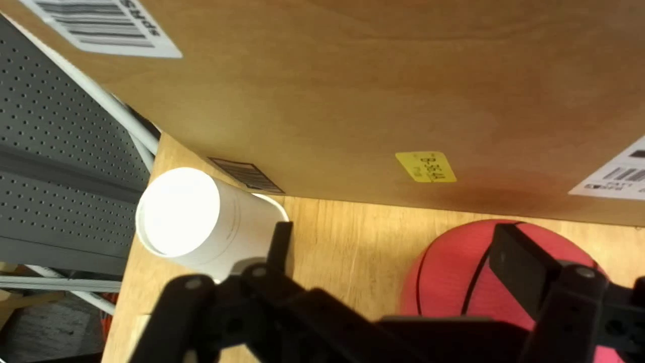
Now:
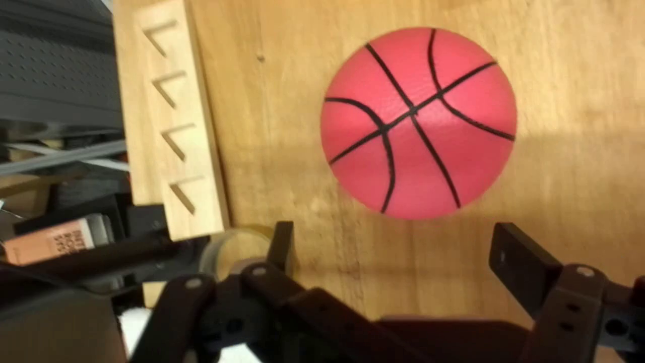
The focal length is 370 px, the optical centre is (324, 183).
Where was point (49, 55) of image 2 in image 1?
[72, 204]
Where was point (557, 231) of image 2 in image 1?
out of view
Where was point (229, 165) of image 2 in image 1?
out of view
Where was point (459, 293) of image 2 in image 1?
out of view
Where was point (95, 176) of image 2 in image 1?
[69, 303]
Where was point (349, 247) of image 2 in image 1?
out of view
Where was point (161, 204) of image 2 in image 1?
out of view
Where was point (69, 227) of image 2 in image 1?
out of view
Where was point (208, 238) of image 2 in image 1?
out of view
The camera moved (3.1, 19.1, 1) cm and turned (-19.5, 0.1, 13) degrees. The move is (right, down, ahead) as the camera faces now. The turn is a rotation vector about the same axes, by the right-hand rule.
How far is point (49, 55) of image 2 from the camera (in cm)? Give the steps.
In image 1: (72, 204)
Lens distortion: small
With the camera's turn undone = (72, 204) rotated by (19.5, -0.1, -13) degrees = (65, 135)
Parallax in y = 135 - 55 = 80 px
Pixels from centre = 135 - 183 = -48 px
Depth = (focal length × move down - pixels from centre × move ahead) / parallax = (370 × 19.1 - (-48) × 1) / 80 = (7067 - (-48)) / 80 = 7115 / 80 = 88.9 cm
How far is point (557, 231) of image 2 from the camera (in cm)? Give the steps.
In image 1: out of view, so can't triangulate
Depth ≈ 27.3 cm
